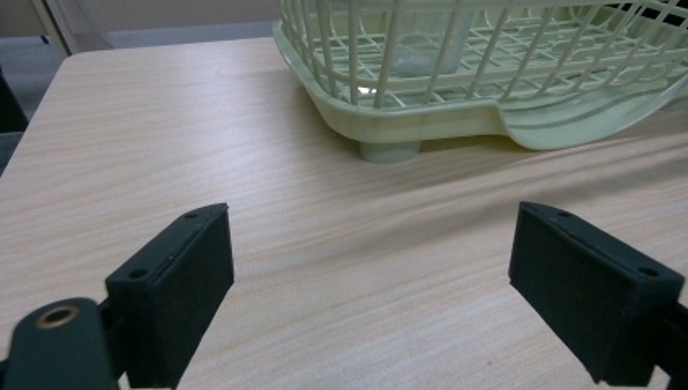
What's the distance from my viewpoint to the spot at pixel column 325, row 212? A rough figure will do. 8 inches
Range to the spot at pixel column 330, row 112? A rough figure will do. 8 inches
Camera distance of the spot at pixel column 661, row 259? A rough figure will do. 8 inches
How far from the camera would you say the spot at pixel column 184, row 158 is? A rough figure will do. 10 inches
